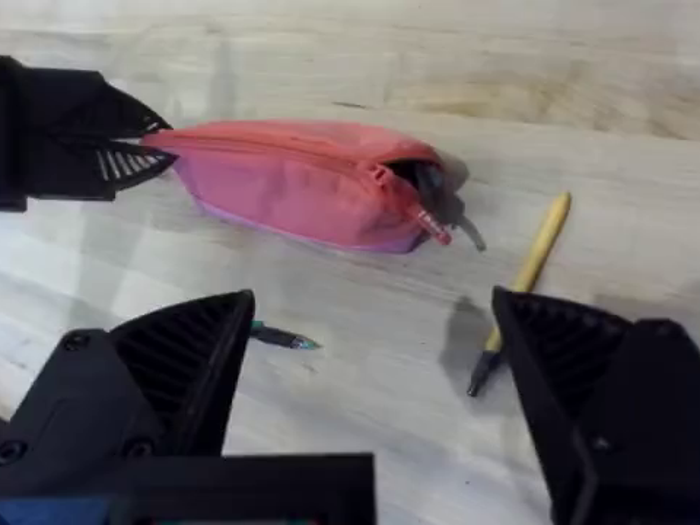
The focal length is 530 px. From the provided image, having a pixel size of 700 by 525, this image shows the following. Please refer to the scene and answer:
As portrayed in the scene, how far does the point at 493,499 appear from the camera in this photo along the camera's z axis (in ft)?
1.145

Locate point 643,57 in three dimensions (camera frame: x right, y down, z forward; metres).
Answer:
(0.187, -0.130, 0.331)

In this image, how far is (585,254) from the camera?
1.102ft

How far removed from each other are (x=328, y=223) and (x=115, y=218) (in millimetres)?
281

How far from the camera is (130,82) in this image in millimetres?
546

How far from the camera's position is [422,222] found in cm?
32.4

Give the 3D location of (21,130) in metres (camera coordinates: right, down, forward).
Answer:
(-0.216, -0.087, 0.356)

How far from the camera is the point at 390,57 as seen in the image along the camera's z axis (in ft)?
1.356

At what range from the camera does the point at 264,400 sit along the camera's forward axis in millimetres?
438

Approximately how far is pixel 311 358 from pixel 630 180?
259mm

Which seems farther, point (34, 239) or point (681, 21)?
point (34, 239)

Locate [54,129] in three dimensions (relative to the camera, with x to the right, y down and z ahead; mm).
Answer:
(-197, -90, 362)

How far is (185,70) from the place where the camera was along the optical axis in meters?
0.512

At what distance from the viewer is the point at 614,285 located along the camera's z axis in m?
0.327

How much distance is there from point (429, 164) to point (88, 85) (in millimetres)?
236

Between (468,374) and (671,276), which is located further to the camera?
(468,374)

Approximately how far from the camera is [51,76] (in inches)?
14.20

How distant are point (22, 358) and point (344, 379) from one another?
388mm

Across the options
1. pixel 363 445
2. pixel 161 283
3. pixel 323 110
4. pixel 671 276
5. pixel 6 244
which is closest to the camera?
pixel 671 276

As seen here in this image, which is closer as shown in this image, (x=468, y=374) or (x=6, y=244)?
(x=468, y=374)

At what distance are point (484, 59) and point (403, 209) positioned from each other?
0.467 feet

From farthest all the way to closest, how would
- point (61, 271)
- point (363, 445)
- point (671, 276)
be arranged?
point (61, 271), point (363, 445), point (671, 276)

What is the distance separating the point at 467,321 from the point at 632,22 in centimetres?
22.2
